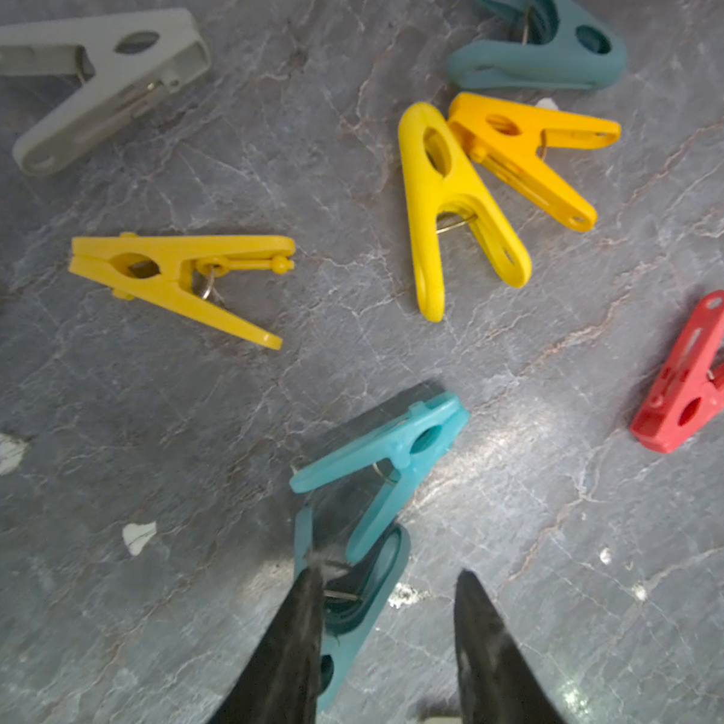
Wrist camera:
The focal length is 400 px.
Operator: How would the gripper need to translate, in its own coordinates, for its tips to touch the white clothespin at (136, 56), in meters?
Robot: It's 0.062 meters left, 0.106 meters up and 0.060 meters forward.
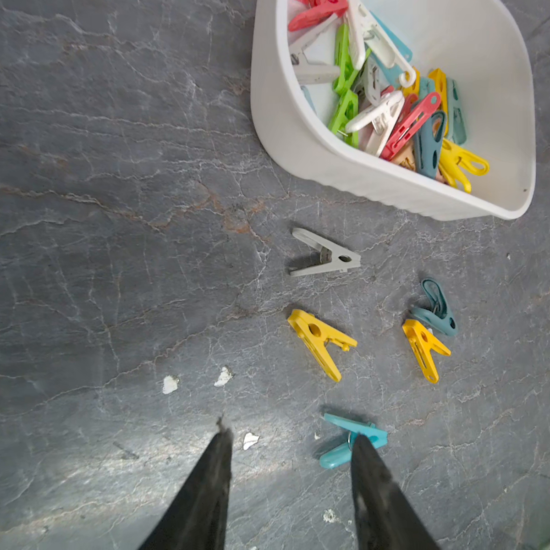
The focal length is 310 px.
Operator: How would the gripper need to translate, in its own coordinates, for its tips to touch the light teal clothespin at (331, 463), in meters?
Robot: It's 0.029 meters right, 0.110 meters down and 0.066 meters forward.
